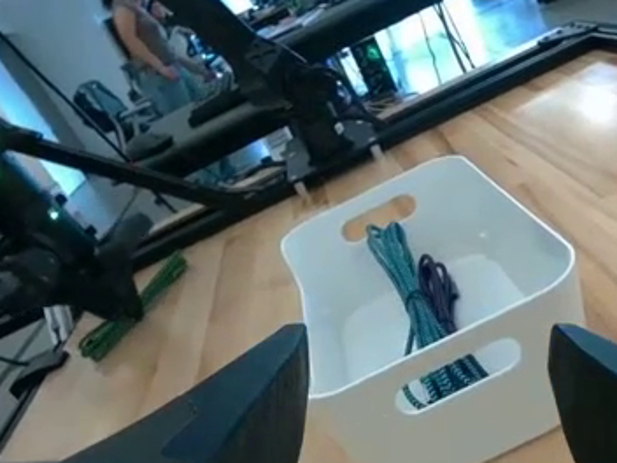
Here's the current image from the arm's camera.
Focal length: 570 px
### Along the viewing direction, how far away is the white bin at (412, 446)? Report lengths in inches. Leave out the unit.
10.4

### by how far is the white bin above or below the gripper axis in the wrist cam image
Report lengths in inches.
down 4.9

